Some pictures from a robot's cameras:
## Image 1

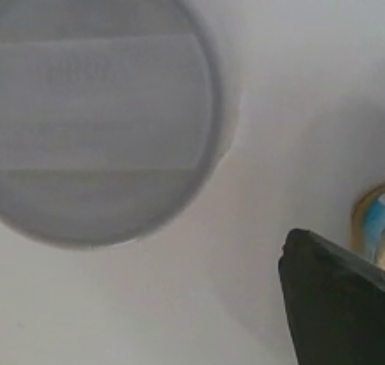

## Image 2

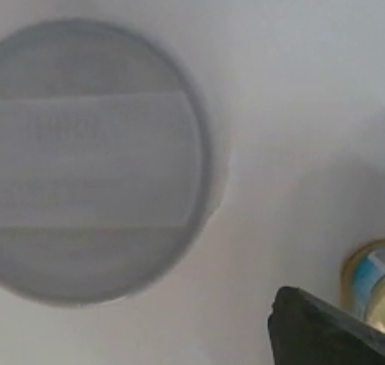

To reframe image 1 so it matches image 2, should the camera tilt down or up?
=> up
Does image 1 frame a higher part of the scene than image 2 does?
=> no
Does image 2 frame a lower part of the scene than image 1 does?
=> no
